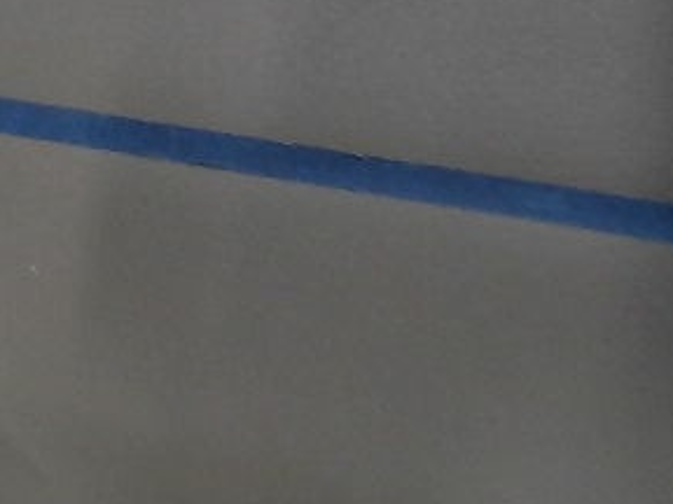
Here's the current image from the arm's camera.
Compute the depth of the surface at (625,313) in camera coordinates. 289 millimeters
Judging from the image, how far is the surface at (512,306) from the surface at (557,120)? 50 millimeters
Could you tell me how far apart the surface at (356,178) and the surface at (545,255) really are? 54 millimeters
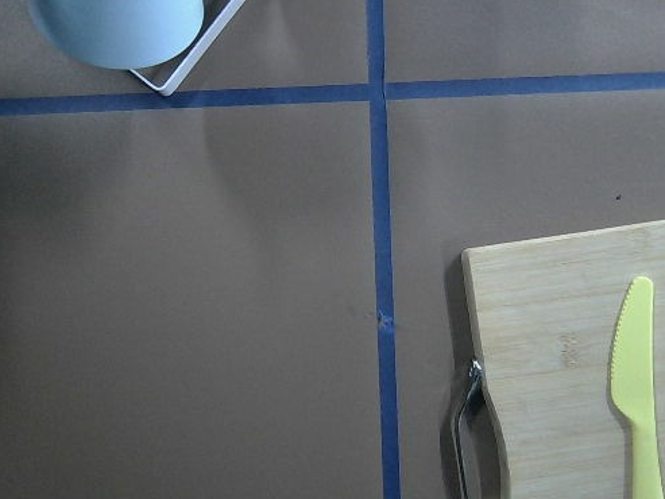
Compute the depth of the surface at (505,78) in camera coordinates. 365 millimeters
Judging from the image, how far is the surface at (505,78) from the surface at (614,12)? 74 millimeters
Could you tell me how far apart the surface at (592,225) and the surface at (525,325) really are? 72 millimeters
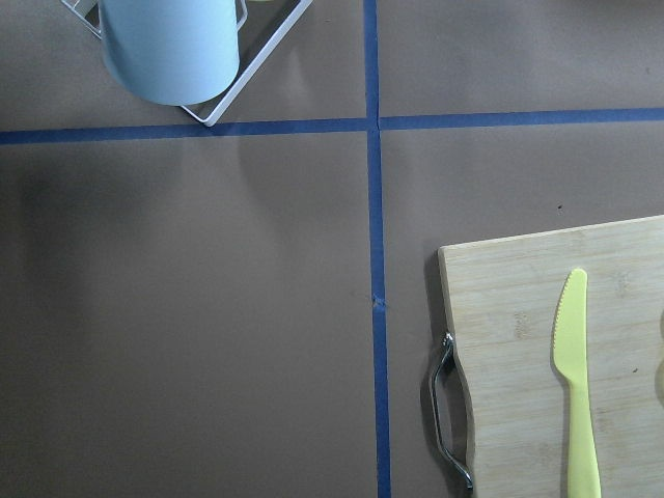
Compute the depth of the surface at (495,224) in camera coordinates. 359 millimeters
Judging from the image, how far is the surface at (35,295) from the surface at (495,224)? 347 millimeters
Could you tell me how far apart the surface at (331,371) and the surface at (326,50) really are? 241 millimeters
